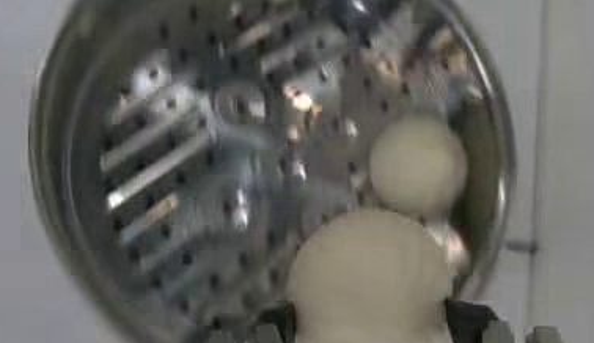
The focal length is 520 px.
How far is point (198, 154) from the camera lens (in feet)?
1.206

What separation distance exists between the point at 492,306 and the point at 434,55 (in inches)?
12.39

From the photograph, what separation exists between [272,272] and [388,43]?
0.640 feet

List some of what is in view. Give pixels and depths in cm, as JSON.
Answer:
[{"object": "perforated tray", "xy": [206, 150], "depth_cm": 36.9}]

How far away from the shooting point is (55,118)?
0.994 ft

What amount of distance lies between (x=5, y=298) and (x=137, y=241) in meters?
0.194

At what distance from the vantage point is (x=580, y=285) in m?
0.518

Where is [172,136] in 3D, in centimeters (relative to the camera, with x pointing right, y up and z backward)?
(-8.4, 2.4, -36.6)

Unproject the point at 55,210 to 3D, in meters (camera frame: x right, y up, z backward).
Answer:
(-0.123, -0.020, -0.279)

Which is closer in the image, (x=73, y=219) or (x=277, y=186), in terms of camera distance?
(x=73, y=219)

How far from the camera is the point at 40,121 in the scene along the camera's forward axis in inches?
11.20

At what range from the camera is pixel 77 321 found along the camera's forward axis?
1.539ft

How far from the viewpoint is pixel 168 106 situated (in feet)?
1.210

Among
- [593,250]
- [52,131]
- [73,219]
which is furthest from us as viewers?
[593,250]

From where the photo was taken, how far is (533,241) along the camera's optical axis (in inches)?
22.89

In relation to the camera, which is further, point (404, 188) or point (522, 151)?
point (522, 151)

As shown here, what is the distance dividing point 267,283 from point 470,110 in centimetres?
19.4

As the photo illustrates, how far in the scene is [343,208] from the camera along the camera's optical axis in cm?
37.8
